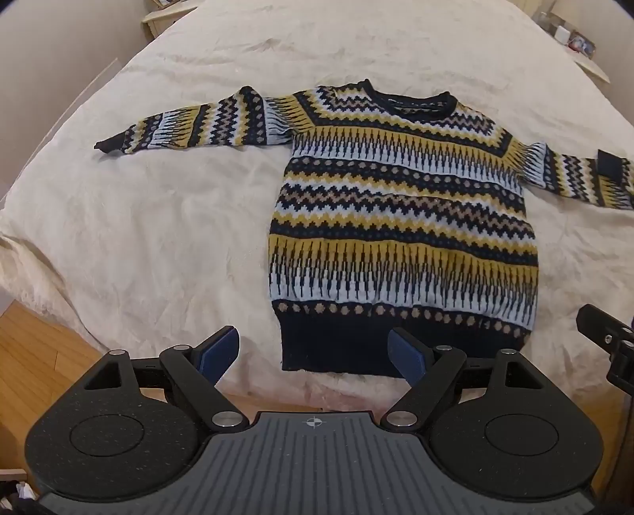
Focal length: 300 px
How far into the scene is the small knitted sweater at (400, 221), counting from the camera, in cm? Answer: Roughly 38.8 cm from the viewpoint.
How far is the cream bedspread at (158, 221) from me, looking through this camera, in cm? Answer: I'd say 39.6 cm.
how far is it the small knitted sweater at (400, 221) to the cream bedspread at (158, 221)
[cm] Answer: Estimated: 35.2 cm.
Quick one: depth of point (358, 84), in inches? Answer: Close to 19.8 in.
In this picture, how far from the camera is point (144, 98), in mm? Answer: Roughly 505 mm from the viewpoint.
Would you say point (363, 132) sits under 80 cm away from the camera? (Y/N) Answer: Y.
